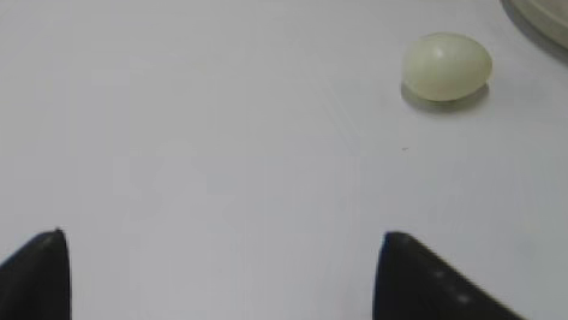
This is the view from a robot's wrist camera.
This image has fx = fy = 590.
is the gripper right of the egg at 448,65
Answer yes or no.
no
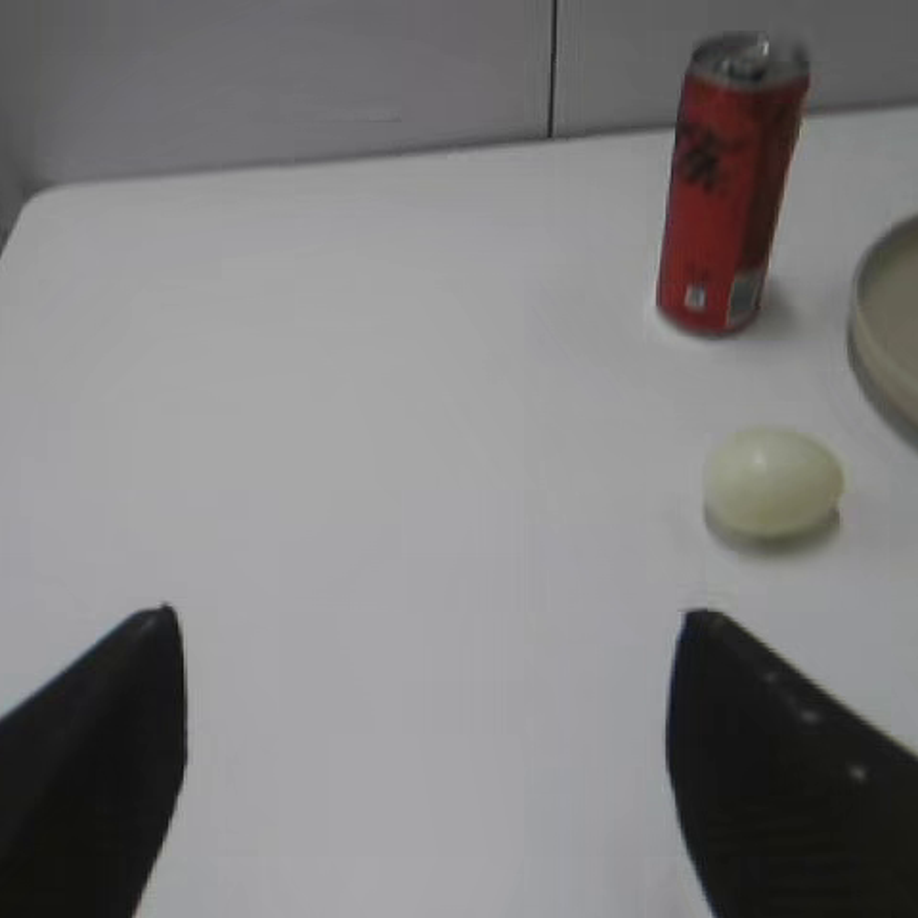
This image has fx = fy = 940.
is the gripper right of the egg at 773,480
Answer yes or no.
no
